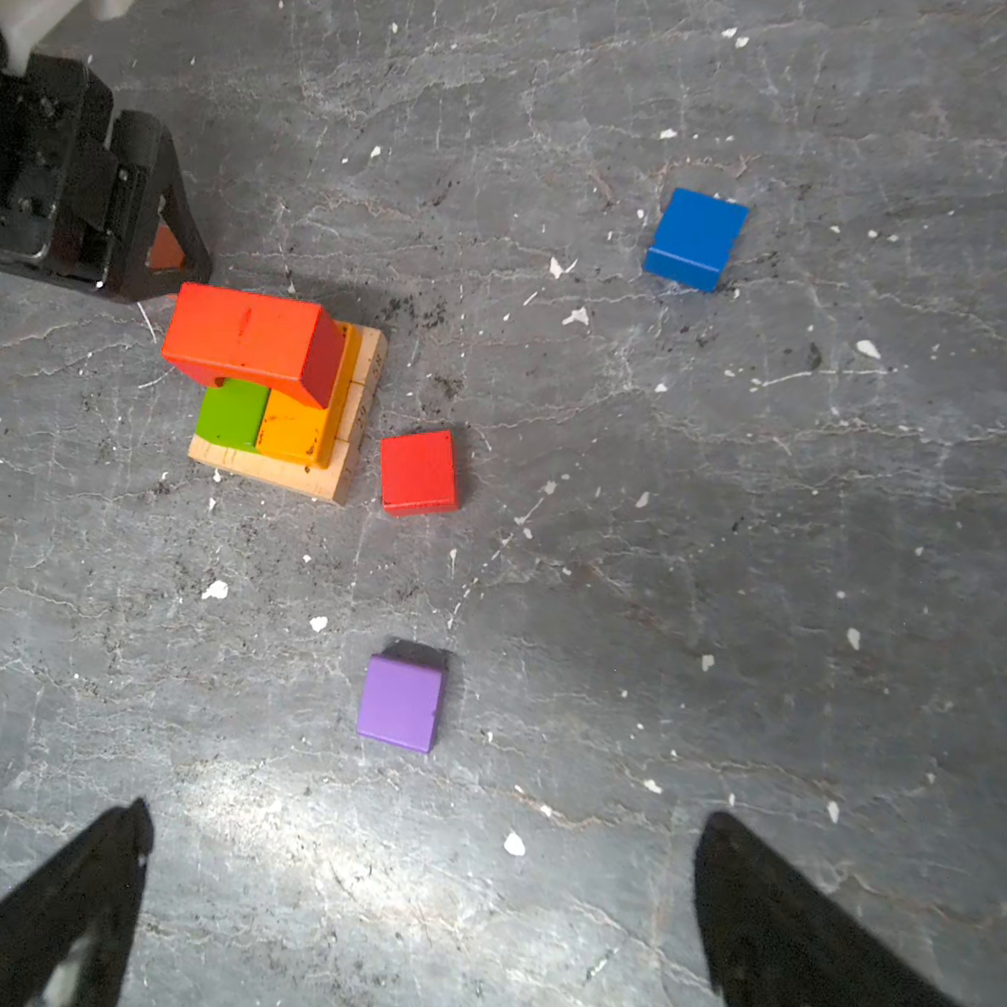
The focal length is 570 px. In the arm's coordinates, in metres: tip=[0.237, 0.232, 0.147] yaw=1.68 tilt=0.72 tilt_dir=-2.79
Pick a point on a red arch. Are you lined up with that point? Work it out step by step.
Red arch: pixel (248, 340)
Spot straight below the gripper: (488, 731)
Gap right in the picture ≈ -0.080 m
Gap up in the picture ≈ 0.135 m
Picture right, in the arm's axes = (cos(yaw), sin(yaw)) = (cos(1.68), sin(1.68)) = (-0.109, 0.994)
Picture up, in the arm's axes = (-sin(yaw), cos(yaw)) = (-0.994, -0.109)
Move = gap right × picture right + gap up × picture up = -0.080 × (-0.109, 0.994) + 0.135 × (-0.994, -0.109) = (-0.125, -0.094) m
New position = tip + move = (0.237, 0.232) + (-0.125, -0.094) = (0.112, 0.138) m
Length of the move = √((-0.125)² + (-0.094)²) = 0.156 m
Lined up (within 0.02 m)? 0.156 ≥ 0.02, so no
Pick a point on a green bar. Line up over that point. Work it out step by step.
Green bar: pixel (231, 414)
Spot straight below the gripper: (488, 731)
Gap right in the picture ≈ -0.102 m
Gap up in the picture ≈ 0.122 m
Picture right, in the arm's axes = (cos(yaw), sin(yaw)) = (cos(1.68), sin(1.68)) = (-0.109, 0.994)
Picture up, in the arm's axes = (-sin(yaw), cos(yaw)) = (-0.994, -0.109)
Move = gap right × picture right + gap up × picture up = -0.102 × (-0.109, 0.994) + 0.122 × (-0.994, -0.109) = (-0.110, -0.115) m
New position = tip + move = (0.237, 0.232) + (-0.110, -0.115) = (0.127, 0.117) m
Length of the move = √((-0.110)² + (-0.115)²) = 0.159 m
Lined up before moving (within 0.02 m)? 0.159 ≥ 0.02, so no
